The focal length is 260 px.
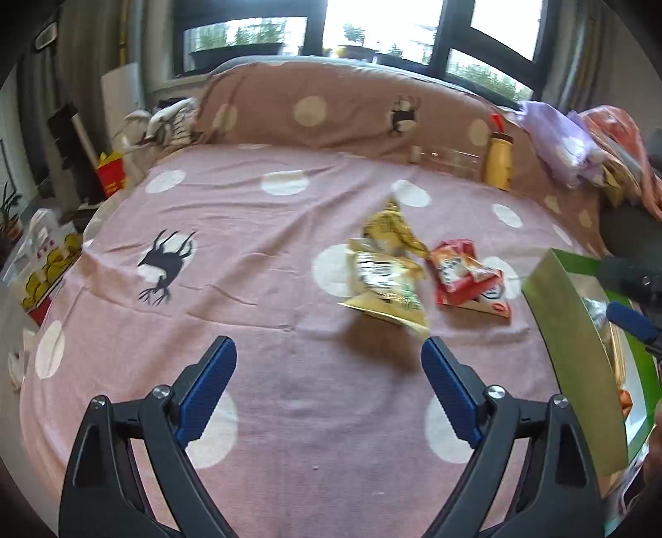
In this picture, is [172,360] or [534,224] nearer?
[172,360]

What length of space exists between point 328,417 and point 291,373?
0.143ft

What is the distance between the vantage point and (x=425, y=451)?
0.141 metres

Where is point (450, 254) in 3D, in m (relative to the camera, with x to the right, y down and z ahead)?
(0.127, -0.017, 0.252)

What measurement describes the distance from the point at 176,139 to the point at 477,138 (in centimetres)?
70.2

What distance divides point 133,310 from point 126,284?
35 mm

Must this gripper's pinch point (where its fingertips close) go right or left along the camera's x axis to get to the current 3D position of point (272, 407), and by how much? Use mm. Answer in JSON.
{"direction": "left", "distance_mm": 42}

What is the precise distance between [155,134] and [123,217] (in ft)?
0.901

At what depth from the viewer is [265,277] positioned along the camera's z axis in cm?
23.7

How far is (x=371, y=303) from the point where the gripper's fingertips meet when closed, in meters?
0.077

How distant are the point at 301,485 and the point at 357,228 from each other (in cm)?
26.8

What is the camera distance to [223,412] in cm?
14.9

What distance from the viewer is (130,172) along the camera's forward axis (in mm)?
430

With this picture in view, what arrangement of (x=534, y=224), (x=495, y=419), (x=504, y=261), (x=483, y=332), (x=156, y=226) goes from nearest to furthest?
(x=495, y=419) → (x=483, y=332) → (x=156, y=226) → (x=504, y=261) → (x=534, y=224)

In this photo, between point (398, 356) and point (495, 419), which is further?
point (398, 356)

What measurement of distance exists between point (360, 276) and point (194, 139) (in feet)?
1.715

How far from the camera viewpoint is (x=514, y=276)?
0.280 metres

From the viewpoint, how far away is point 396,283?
0.661 ft

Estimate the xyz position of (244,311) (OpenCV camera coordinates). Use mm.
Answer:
(-76, 36, 210)

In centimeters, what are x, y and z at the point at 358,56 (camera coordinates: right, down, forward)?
(12.6, -102.4, 88.6)

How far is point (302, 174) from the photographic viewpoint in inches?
14.68

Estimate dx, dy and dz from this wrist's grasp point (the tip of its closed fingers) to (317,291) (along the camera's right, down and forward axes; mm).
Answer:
(-14, -15, 105)

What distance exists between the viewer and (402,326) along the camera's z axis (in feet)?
0.714

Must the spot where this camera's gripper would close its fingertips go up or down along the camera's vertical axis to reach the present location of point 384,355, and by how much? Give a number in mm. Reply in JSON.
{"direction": "down", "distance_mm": 35}

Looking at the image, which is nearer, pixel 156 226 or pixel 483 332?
pixel 483 332

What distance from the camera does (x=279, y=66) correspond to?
414 millimetres

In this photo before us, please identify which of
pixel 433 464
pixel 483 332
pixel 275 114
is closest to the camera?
pixel 433 464
